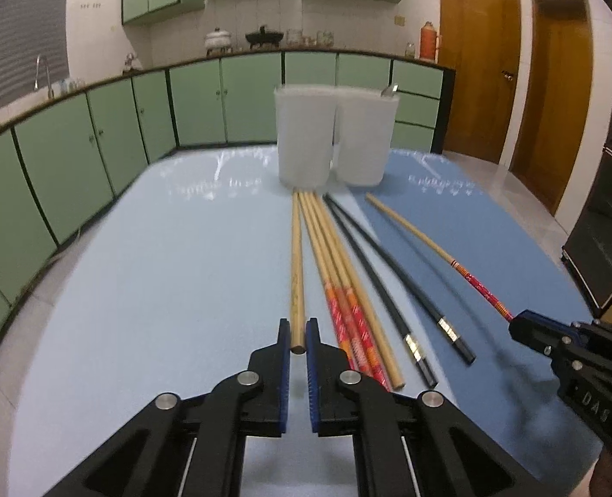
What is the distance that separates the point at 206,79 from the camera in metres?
1.60

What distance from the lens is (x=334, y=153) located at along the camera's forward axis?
34.6 cm

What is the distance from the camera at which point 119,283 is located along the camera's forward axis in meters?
0.20

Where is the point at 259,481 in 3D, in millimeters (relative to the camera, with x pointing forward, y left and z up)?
(96, 23, -120)

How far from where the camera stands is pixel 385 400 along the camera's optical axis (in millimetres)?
60

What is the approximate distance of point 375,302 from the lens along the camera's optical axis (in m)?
0.19

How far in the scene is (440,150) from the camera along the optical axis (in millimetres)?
1742

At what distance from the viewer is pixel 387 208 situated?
29.1 centimetres

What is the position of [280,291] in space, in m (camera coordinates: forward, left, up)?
(0.201, 0.019, -0.033)

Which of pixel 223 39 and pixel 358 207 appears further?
pixel 223 39

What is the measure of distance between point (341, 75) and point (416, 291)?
1.80 m

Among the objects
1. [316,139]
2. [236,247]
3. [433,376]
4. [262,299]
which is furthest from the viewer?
[316,139]

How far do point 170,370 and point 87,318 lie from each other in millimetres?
103

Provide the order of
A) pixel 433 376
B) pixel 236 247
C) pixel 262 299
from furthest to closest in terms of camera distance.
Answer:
1. pixel 236 247
2. pixel 262 299
3. pixel 433 376

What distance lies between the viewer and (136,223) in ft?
0.88

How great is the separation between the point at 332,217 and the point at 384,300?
0.390 feet

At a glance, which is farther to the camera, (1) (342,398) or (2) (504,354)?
(2) (504,354)

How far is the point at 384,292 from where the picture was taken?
0.20 metres

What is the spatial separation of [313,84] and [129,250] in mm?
1780

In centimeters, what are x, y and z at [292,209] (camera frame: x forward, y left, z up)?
(29.0, 1.5, 4.3)

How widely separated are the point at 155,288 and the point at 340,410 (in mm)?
192

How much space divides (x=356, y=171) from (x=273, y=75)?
5.536ft
